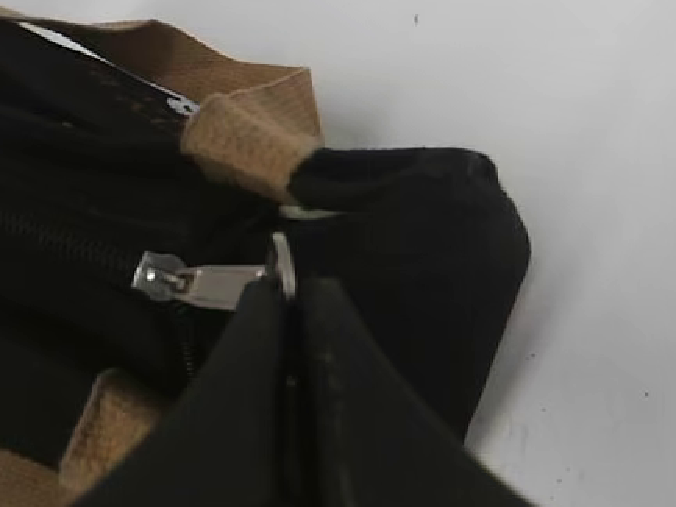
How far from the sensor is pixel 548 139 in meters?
0.319

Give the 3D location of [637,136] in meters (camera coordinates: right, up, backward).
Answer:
(0.120, 0.047, -0.312)

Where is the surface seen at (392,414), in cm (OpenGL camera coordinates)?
(0.6, -1.7, -8.4)

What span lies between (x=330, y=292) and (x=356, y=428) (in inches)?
1.41

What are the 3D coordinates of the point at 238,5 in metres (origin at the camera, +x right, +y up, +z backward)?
(-0.048, 0.119, -0.357)

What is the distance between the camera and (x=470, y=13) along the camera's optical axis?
0.333 meters

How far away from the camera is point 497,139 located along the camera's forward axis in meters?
0.324

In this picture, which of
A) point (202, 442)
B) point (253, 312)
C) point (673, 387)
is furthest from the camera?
point (673, 387)

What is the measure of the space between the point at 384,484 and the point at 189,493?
1.7 centimetres

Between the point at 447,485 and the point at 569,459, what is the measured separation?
0.252m

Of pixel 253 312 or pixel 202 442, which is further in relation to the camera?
pixel 253 312

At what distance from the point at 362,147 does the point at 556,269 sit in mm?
95

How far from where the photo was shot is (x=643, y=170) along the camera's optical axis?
12.21 inches

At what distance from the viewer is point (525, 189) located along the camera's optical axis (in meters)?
0.319

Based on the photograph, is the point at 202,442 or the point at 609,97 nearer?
the point at 202,442

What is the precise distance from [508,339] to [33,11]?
282 mm

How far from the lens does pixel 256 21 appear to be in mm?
354

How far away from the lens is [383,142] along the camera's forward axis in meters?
0.334

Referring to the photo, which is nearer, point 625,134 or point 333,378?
point 333,378

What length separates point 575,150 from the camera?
31.7cm

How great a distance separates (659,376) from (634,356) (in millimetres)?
11

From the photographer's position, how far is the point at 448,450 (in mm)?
78

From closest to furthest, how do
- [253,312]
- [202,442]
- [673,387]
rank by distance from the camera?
[202,442]
[253,312]
[673,387]
